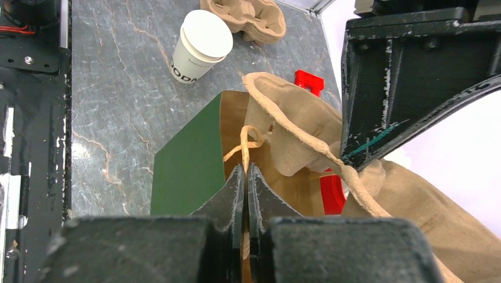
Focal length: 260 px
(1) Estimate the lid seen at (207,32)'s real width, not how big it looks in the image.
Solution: 3.5in
